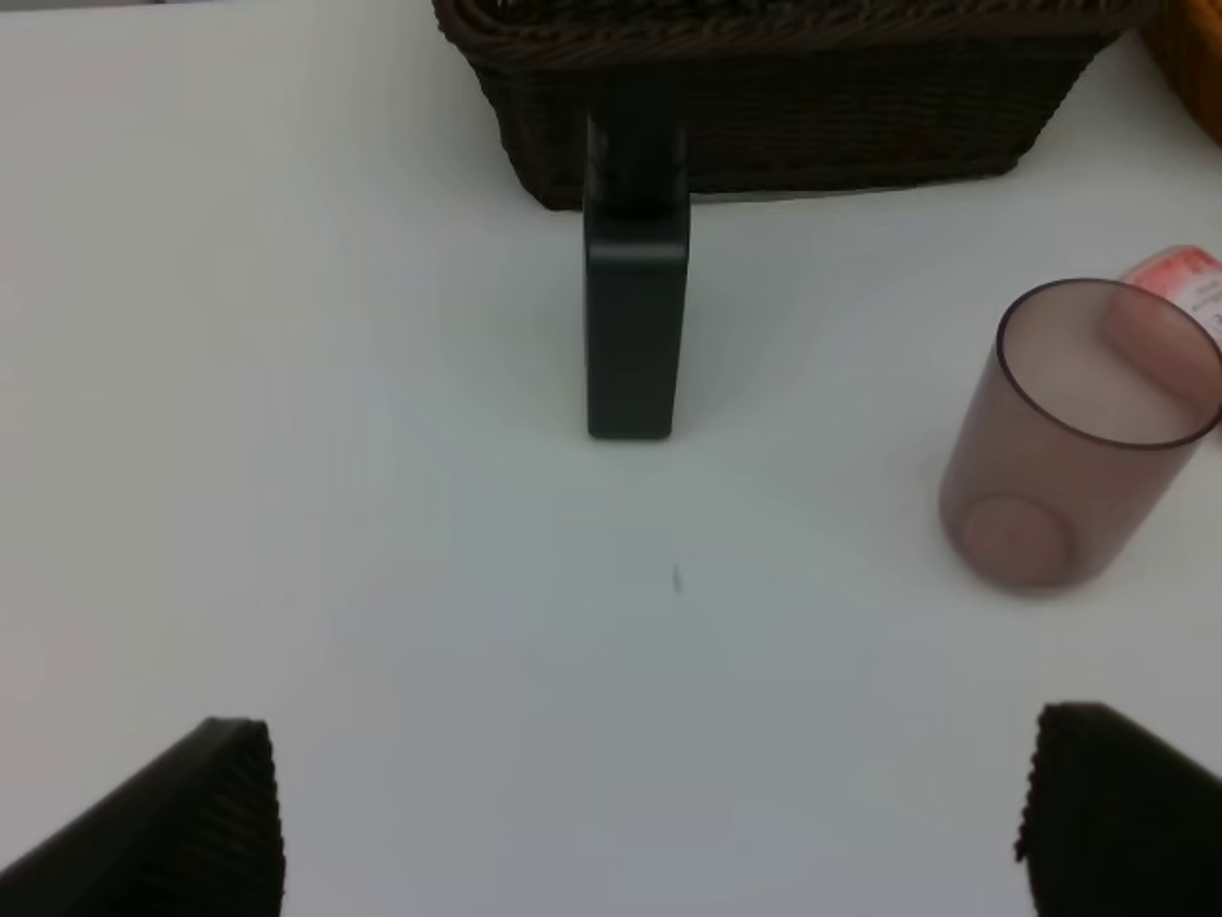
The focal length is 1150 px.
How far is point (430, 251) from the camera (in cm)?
50.7
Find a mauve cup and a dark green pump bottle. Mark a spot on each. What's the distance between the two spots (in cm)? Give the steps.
Mauve cup: pixel (1070, 451), depth ~ 34.4 cm
Dark green pump bottle: pixel (636, 316), depth ~ 38.4 cm
Offset in the image plane ~ 13.5 cm
Depth offset = 38.4 - 34.4 = 4.0 cm
Total distance = sqrt(offset in the image plane**2 + depth offset**2) = sqrt(13.5**2 + 4.0**2) = 14.1 cm
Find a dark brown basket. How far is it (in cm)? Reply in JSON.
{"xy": [802, 96], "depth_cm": 47.9}
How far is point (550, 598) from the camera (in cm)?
40.6
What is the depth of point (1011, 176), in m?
0.545
